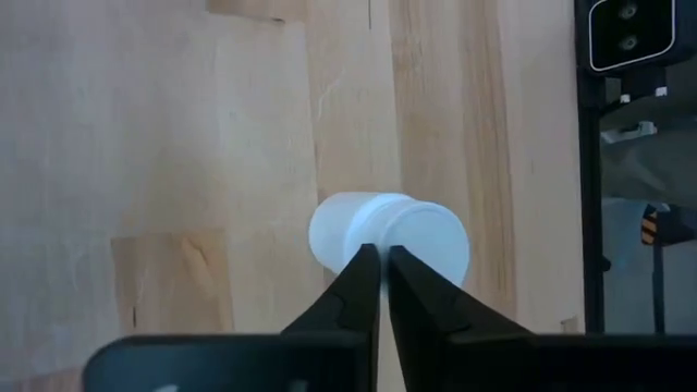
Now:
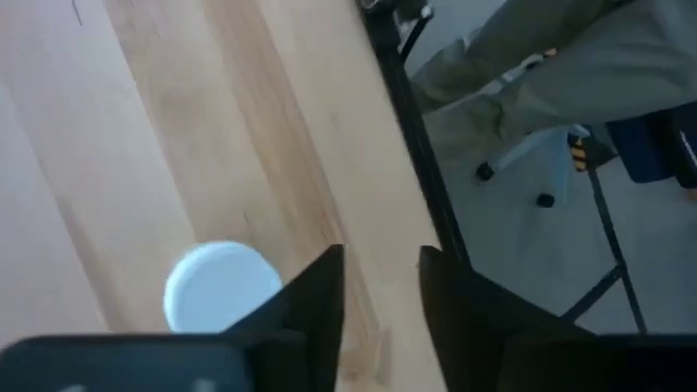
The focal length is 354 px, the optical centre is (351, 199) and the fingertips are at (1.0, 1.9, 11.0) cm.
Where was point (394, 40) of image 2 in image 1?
[599, 100]
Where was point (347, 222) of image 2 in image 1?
[519, 267]
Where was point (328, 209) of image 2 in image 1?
[507, 252]
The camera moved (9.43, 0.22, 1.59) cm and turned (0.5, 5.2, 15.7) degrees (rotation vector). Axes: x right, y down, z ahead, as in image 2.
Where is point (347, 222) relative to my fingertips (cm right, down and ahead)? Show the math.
Match in image 1: (519, 267)
Lens distortion: small
Without the rotation = (519, 267) rotated by (-0.5, -5.2, -15.7) degrees = (494, 225)
Parallax in x = 494 - 347 = 147 px
Pixels from centre = 494 - 351 = 143 px
Depth = (focal length * move right - pixels from centre * move ahead) / parallax = (354 * 9.43 - 143 * 1.59) / 147 = (3338.22 - 227.37) / 147 = 3110.85 / 147 = 21.2 cm
Right of the camera = (x - centre x) * depth / focal length = (347 - 351) * 21.2 / 354 = -0.2 cm
Down from the camera = (y - centre y) * depth / focal length = (222 - 199) * 21.2 / 354 = 1.4 cm
Offset = (right, down, depth) - fingertips = (-0.2, 1.4, 21.2) - (1.0, 1.9, 11.0) = (-1.2, -0.5, 10.2) cm
Between the fingers? no
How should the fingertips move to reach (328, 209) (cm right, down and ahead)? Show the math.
Match in image 1: (507, 252)
Lens distortion: small
Without the rotation = (507, 252) rotated by (-0.5, -5.2, -15.7) degrees = (479, 215)
Parallax in x = 479 - 328 = 151 px
Pixels from centre = 479 - 351 = 128 px
Depth = (focal length * move right - pixels from centre * move ahead) / parallax = (354 * 9.43 - 128 * 1.59) / 151 = (3338.22 - 203.52) / 151 = 3134.7 / 151 = 20.8 cm
Right of the camera = (x - centre x) * depth / focal length = (328 - 351) * 20.8 / 354 = -1.4 cm
Down from the camera = (y - centre y) * depth / focal length = (209 - 199) * 20.8 / 354 = 0.6 cm
Offset = (right, down, depth) - fingertips = (-1.4, 0.6, 20.8) - (1.0, 1.9, 11.0) = (-2.4, -1.3, 9.8) cm
Between the fingers? no
